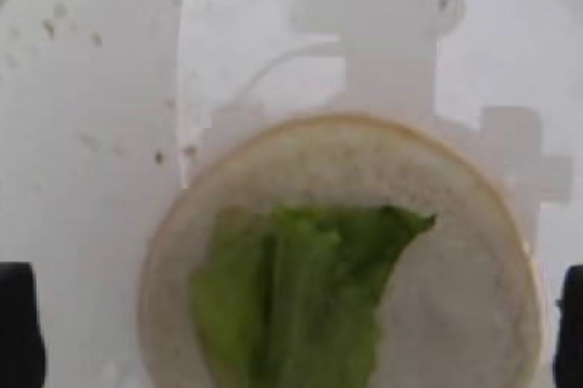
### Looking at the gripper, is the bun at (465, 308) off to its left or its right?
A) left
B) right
B) right

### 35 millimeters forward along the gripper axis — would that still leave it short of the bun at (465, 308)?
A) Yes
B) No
A) Yes

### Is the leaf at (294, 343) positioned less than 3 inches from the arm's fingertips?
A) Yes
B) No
A) Yes

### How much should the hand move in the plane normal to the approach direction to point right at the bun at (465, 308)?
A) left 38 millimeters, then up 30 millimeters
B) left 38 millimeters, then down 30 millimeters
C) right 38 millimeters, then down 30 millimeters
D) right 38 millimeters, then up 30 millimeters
C) right 38 millimeters, then down 30 millimeters

